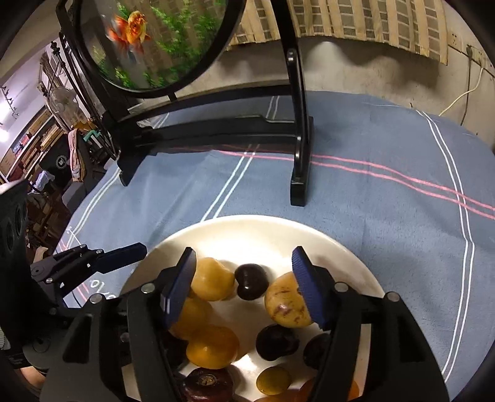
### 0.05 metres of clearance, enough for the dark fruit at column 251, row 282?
Yes

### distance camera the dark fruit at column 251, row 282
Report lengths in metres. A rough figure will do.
Around 0.14 metres

